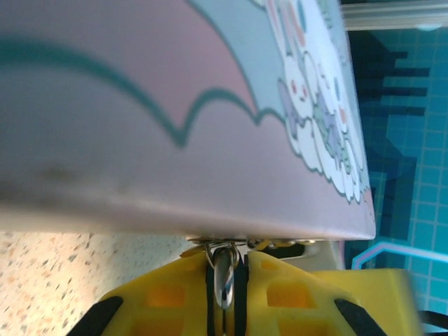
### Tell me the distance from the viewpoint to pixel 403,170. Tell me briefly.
Along the camera's viewing axis, pixel 403,170 is 576mm out.

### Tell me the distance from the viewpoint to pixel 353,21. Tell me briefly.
Along the camera's viewing axis, pixel 353,21 is 625mm out.

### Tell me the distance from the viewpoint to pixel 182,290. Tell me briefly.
Along the camera's viewing axis, pixel 182,290 is 68mm out.

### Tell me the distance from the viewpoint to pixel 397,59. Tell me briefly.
Along the camera's viewing axis, pixel 397,59 is 604mm out.

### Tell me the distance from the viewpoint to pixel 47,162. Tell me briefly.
Along the camera's viewing axis, pixel 47,162 is 32mm out.

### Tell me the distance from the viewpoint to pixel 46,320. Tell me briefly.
Along the camera's viewing axis, pixel 46,320 is 129mm out.

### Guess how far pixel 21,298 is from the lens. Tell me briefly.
Pixel 21,298 is at a depth of 115mm.

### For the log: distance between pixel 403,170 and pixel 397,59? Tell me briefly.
Pixel 397,59 lies at a distance from pixel 403,170 of about 249mm.

